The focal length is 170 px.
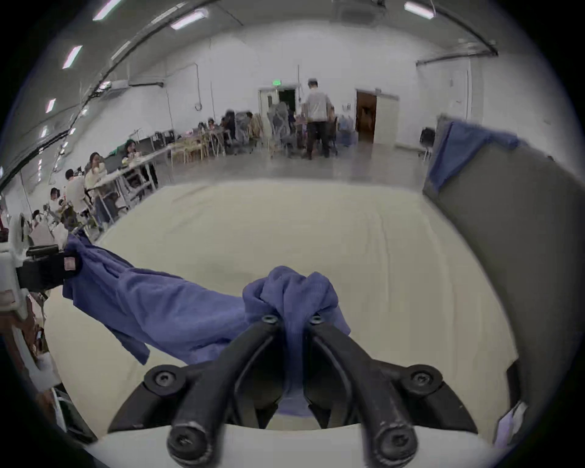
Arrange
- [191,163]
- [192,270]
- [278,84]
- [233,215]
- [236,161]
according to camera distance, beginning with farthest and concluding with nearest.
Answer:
[278,84] > [191,163] > [236,161] > [233,215] > [192,270]

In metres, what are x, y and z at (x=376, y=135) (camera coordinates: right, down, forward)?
(3.144, -3.696, 5.349)

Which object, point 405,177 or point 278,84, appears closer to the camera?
point 405,177

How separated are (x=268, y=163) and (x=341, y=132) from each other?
2.933m

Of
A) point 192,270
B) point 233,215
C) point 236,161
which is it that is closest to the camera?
point 192,270

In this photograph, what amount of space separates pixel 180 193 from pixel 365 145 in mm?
6024

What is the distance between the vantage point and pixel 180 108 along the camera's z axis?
207.37 inches

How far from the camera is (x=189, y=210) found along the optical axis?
77.7cm

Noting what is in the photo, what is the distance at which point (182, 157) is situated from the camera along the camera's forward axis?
4175 millimetres

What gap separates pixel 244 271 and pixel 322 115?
3.318 meters

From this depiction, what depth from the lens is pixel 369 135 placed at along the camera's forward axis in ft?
17.794

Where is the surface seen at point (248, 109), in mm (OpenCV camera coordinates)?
(-1681, -4744, 5383)

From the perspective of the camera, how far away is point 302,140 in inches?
143.28

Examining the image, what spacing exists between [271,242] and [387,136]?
276.53 inches

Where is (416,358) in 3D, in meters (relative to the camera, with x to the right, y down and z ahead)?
(0.266, 0.266, 0.241)

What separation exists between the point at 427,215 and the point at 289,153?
334.5 cm

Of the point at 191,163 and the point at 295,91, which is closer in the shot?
the point at 191,163

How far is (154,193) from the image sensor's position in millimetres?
1060

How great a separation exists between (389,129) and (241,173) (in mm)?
5815

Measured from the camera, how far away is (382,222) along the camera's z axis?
63.4 cm

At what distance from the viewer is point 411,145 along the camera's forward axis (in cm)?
521.2

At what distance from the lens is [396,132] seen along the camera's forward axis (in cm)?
505.9

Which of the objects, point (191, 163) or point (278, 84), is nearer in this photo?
point (191, 163)
